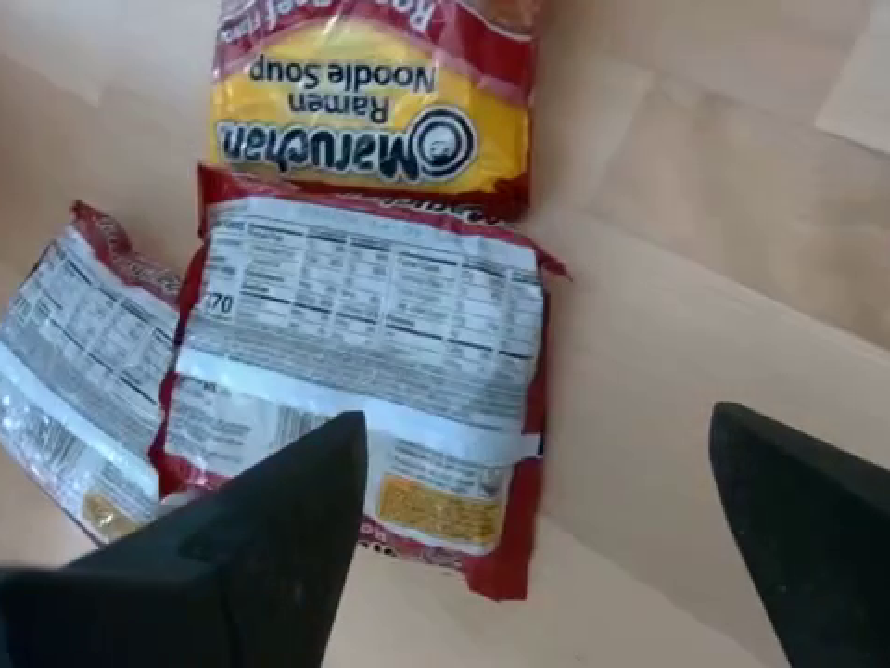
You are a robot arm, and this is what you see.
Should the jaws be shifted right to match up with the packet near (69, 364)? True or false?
False.
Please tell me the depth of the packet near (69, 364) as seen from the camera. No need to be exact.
235 millimetres.
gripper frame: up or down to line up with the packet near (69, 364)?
Down.
